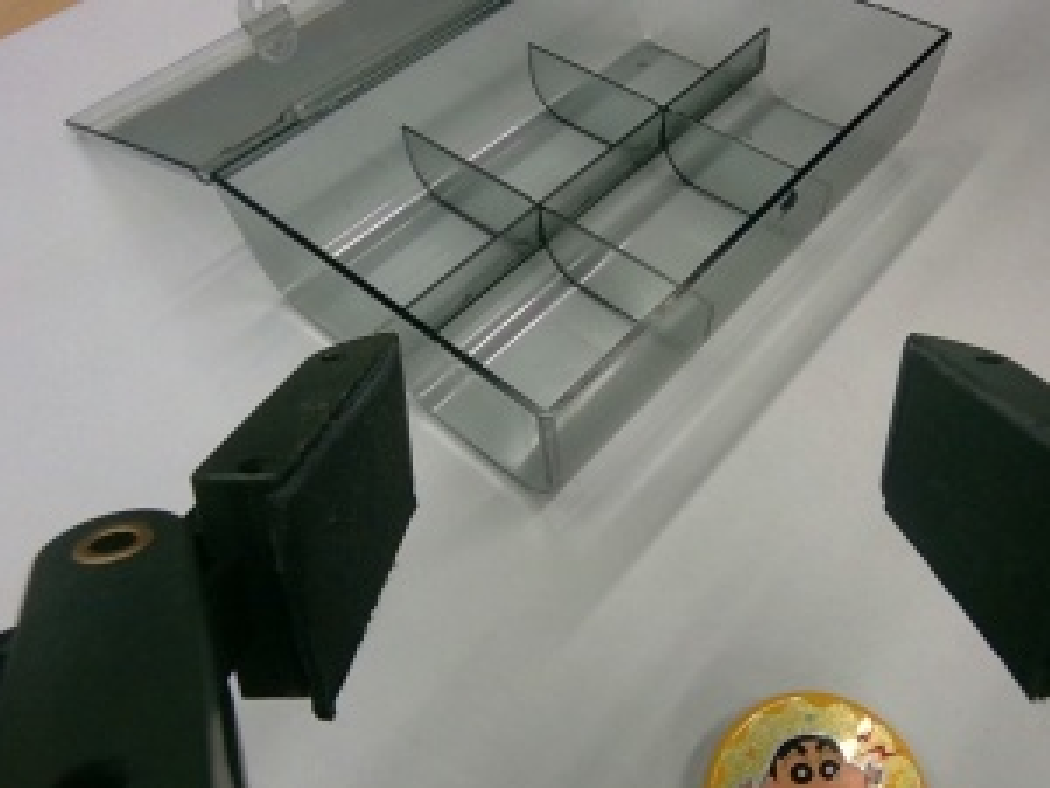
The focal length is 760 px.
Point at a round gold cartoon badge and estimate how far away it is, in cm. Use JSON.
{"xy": [813, 772], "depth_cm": 14.9}
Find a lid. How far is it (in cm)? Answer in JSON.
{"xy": [313, 50], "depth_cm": 31.0}
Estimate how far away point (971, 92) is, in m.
0.284
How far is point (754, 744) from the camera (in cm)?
15.2
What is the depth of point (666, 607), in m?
0.179
